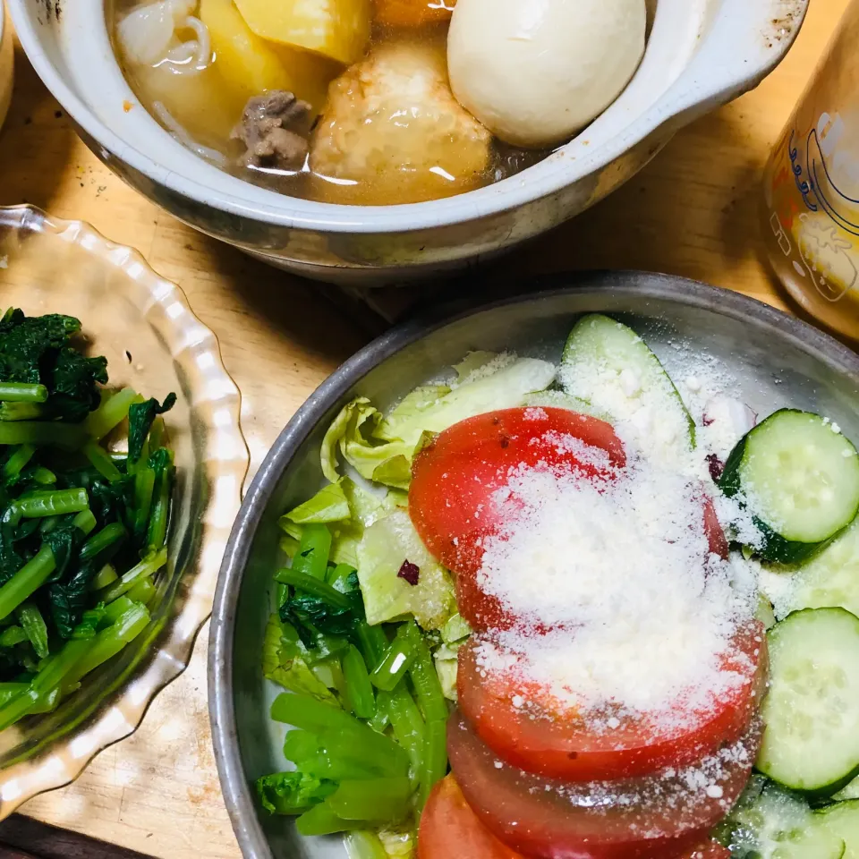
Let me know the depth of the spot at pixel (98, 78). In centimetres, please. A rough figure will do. The spot at pixel (98, 78) sits about 28 centimetres away.
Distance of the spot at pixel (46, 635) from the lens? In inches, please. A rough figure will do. The camera is 12 inches from the spot at pixel (46, 635).
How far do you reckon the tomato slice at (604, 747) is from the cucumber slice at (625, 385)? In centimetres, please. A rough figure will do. About 9 centimetres.
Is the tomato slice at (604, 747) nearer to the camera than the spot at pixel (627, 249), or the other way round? The tomato slice at (604, 747), I think.
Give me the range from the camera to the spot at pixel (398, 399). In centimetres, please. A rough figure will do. About 34 centimetres from the camera.
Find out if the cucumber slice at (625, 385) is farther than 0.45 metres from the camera no
